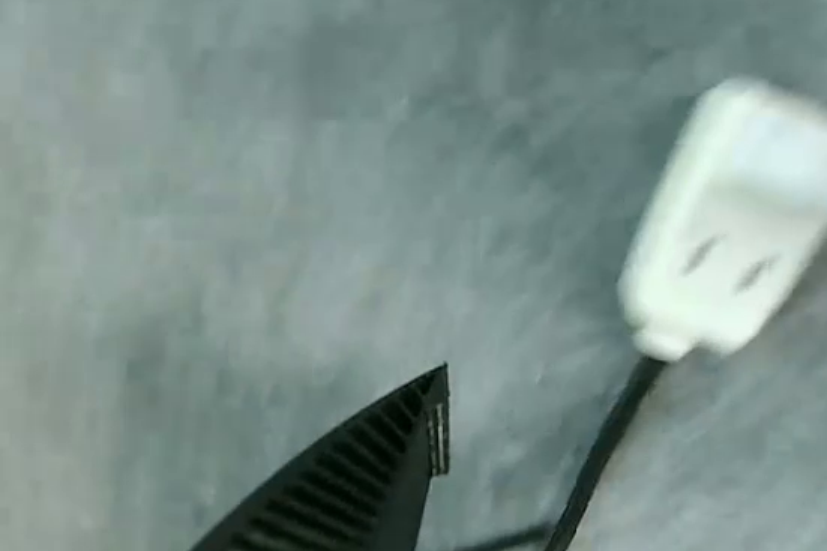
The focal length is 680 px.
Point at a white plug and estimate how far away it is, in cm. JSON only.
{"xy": [769, 167], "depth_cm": 12.9}
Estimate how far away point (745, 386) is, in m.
0.166
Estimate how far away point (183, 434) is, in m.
0.193
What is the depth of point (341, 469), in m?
0.102
